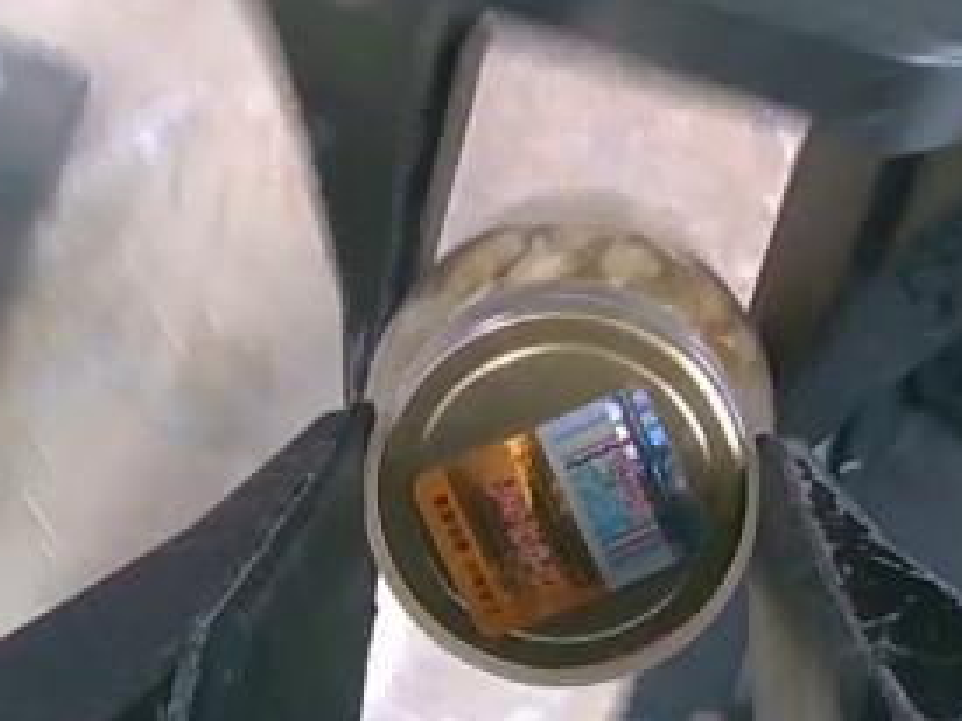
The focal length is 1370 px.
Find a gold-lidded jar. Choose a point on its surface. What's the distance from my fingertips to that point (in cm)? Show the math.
Where the fingertips would meet: pixel (562, 457), depth ≈ 14.8 cm
Gold-lidded jar: pixel (571, 379), depth ≈ 13.3 cm
Forward = object depth − fingertip depth = 13.3 − 14.8 = -1.5 cm
Right of the fingertips ≈ 0.2 cm
Down from the fingertips ≈ -1.0 cm
Distance = √(forward² + right² + down²) = √((-1.5)² + 0.2² + (-1.0)²) = 1.8 cm
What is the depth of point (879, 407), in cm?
39.9
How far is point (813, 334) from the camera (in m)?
0.176
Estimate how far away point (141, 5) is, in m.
0.333
